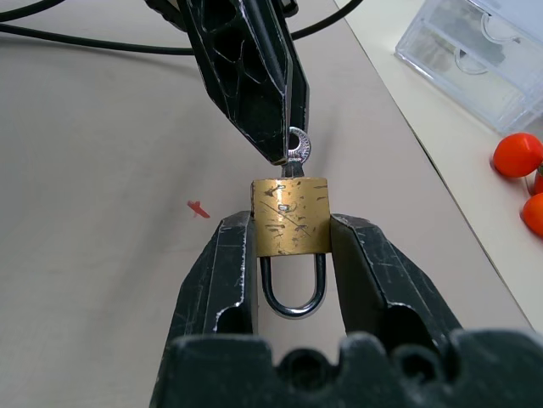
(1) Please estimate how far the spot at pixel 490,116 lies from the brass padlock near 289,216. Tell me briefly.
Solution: It's about 36.9 cm.
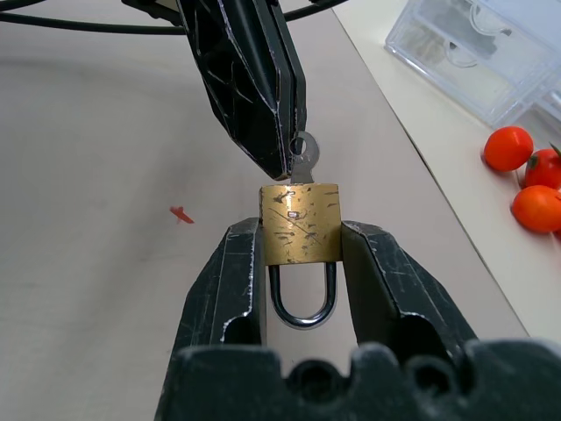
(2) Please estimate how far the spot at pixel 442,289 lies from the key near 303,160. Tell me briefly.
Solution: It's about 5.8 cm.
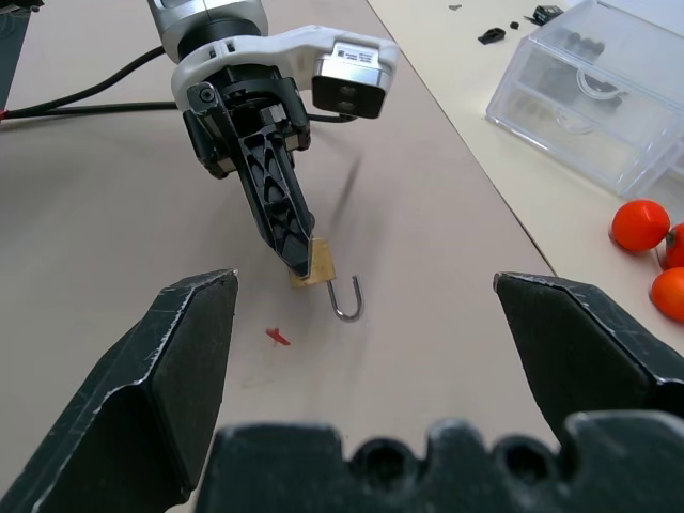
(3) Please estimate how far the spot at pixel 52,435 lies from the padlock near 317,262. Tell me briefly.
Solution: It's about 16.5 cm.
